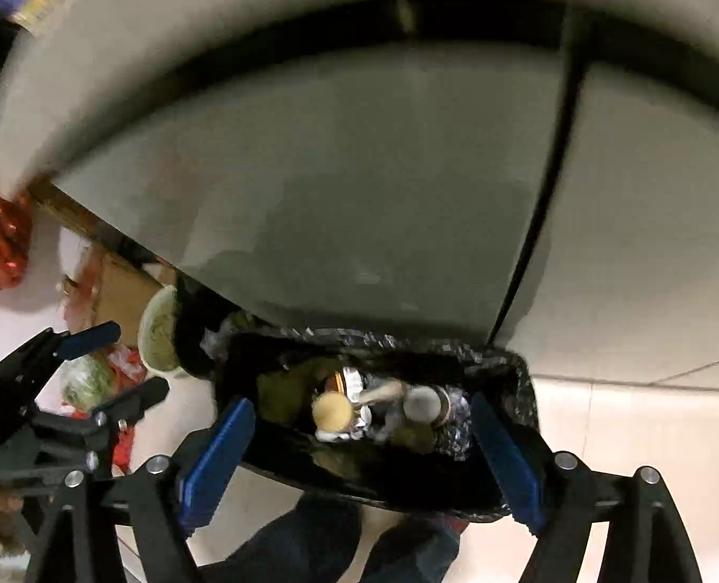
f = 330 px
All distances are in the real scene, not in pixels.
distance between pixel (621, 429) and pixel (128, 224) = 0.917m
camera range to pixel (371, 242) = 0.228m
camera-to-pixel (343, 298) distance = 0.363m
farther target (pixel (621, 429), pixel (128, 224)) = pixel (621, 429)
